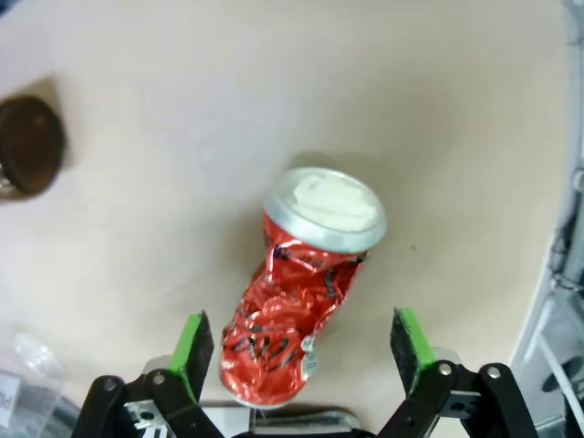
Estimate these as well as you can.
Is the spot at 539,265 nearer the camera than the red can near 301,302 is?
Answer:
nope
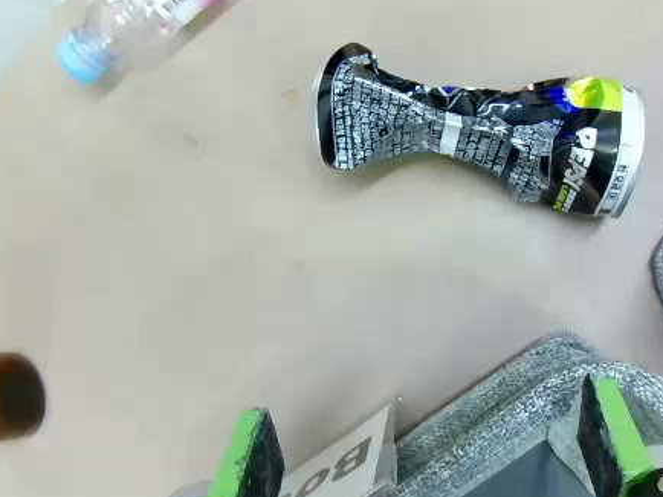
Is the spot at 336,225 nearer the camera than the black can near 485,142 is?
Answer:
nope
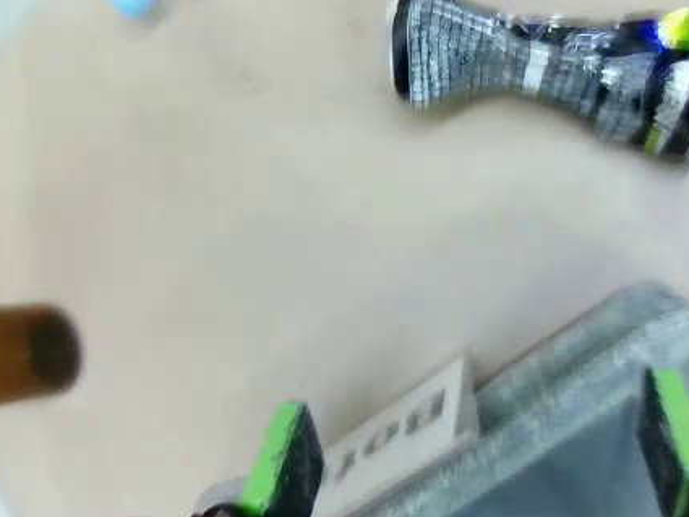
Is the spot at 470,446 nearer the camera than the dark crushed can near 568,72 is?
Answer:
yep
